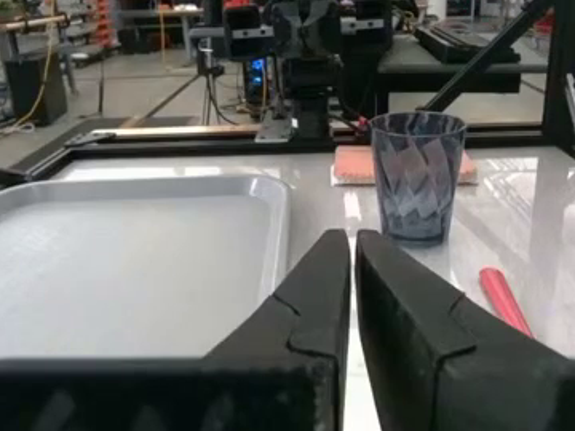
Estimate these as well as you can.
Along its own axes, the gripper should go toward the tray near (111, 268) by 19 centimeters left and 19 centimeters down.
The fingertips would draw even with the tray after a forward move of 31 centimeters.
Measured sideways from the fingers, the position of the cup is 10 centimeters right.
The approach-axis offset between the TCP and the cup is 34 centimeters.
